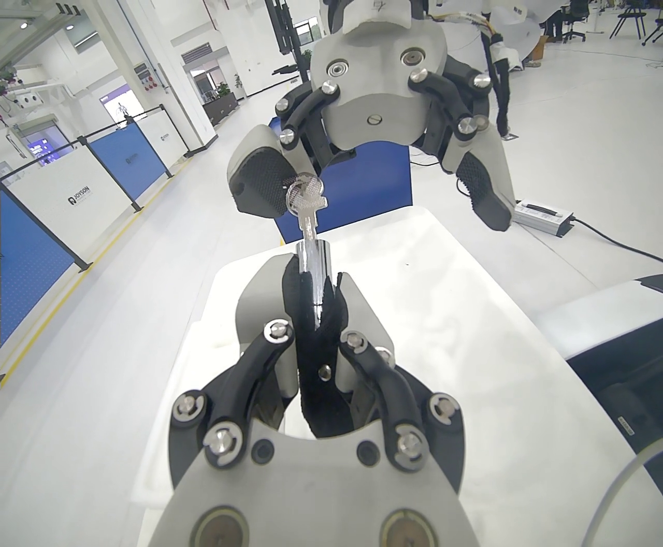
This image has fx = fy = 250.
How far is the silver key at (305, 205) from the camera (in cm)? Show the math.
Physical size ≈ 2.1 cm
Edge pixels: (286, 199), (319, 210)
Apparent size = sqrt((319 - 286)^2 + (210 - 199)^2) = 35 px
Depth = focal length * physical size / apparent size = 250 * 2.1 / 35 = 15.0 cm
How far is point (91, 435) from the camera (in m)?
1.138
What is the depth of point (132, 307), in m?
1.863
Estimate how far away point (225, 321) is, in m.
0.498
